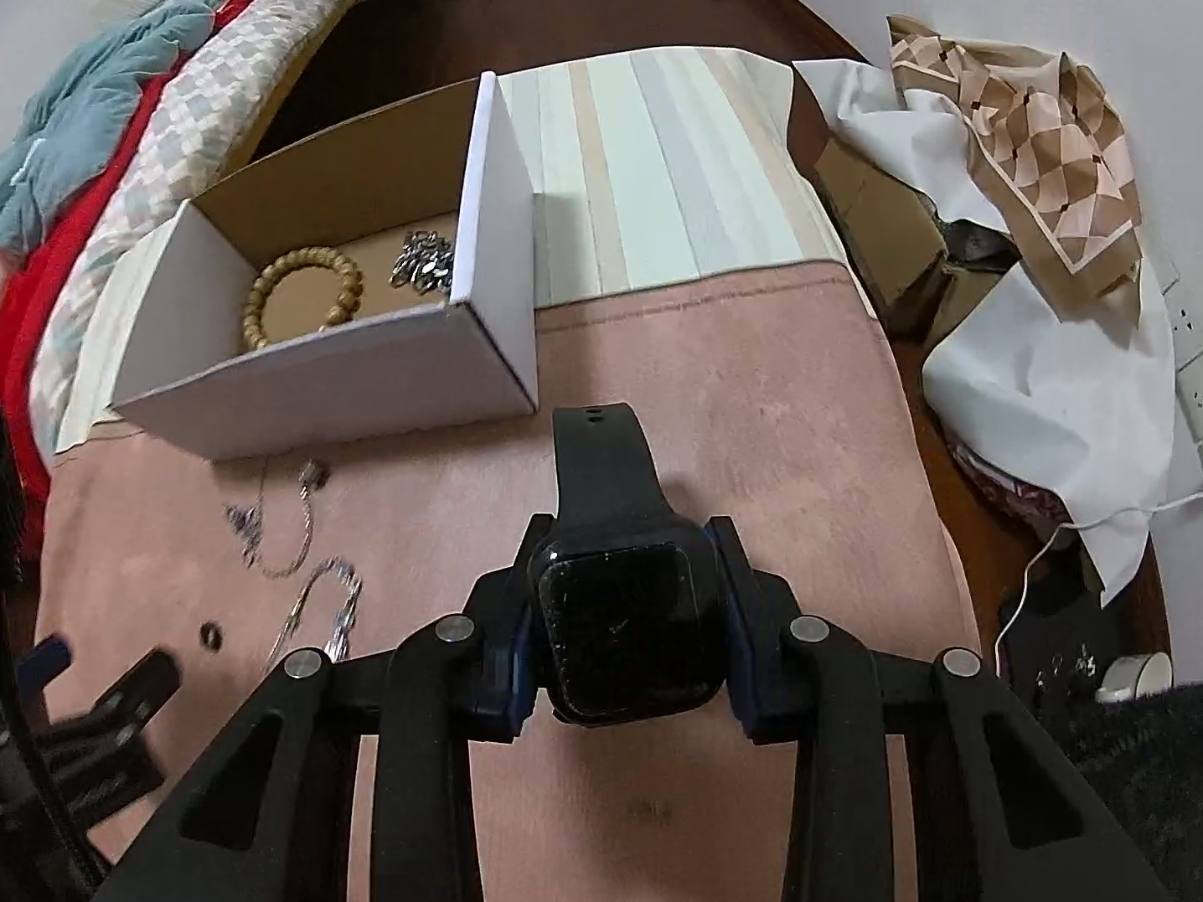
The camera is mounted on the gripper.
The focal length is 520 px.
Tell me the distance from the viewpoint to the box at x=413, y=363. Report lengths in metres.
0.140
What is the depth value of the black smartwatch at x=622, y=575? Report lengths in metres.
0.084
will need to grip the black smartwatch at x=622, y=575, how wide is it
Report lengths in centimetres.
3.3
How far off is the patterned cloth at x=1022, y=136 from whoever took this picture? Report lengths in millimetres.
422
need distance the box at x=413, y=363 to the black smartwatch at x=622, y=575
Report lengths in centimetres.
9.3
